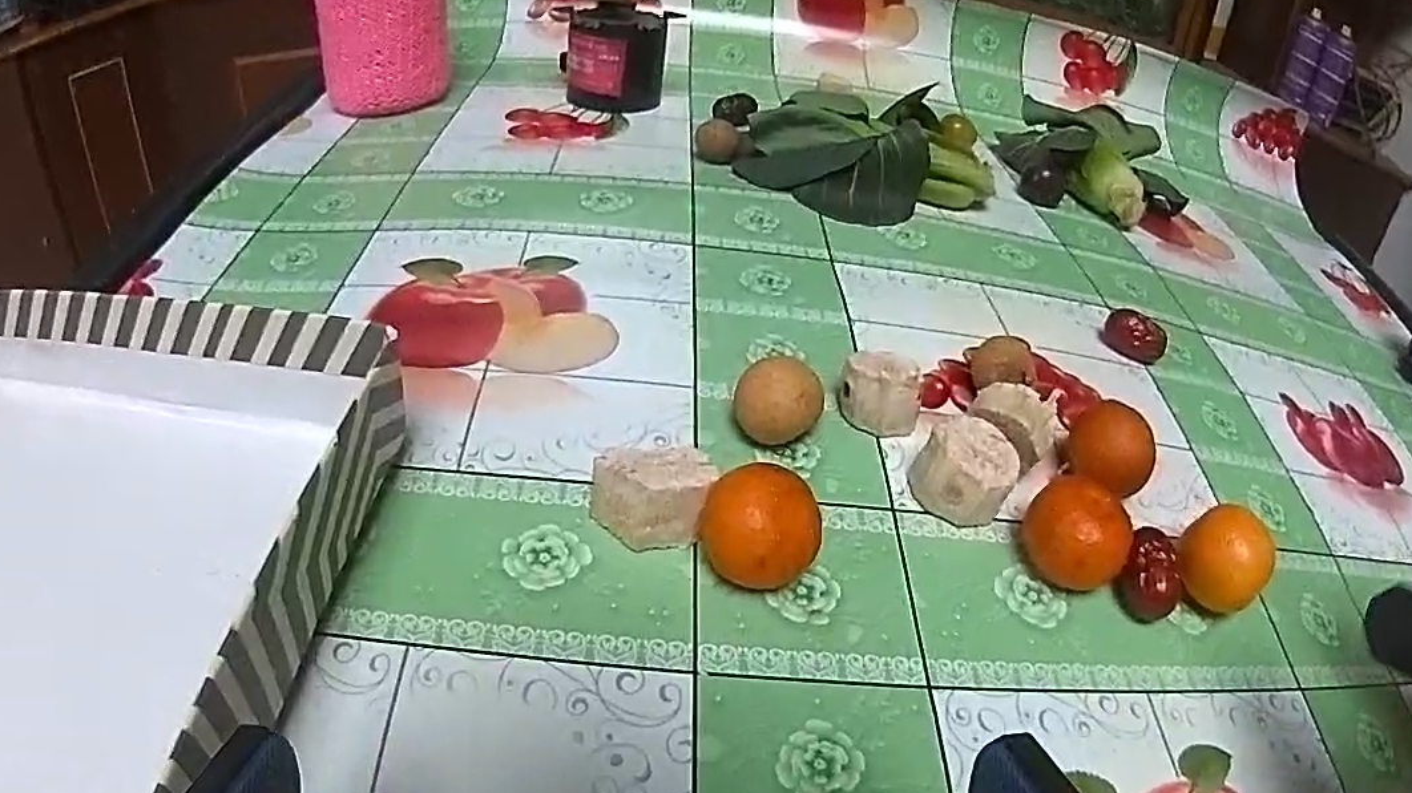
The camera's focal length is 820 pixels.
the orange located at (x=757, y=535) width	3.0cm
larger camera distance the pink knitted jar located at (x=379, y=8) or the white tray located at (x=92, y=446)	The pink knitted jar
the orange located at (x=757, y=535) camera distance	19.3cm
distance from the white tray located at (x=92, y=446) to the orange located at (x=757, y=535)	20.0cm
